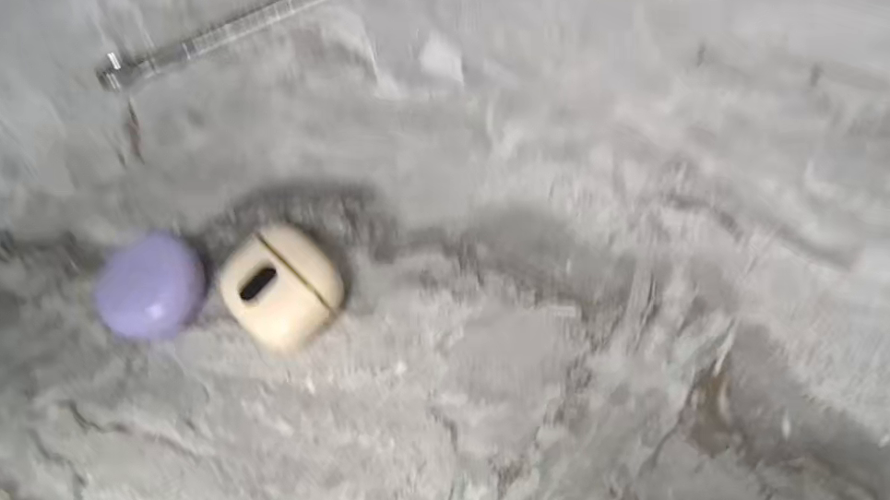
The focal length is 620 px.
is the beige case seen at (281, 285) narrow enough for a gripper opening of 0.1 metres?
yes
answer left or right: which way must the beige case seen at (281, 285) move to be horizontally centred in the image?
right
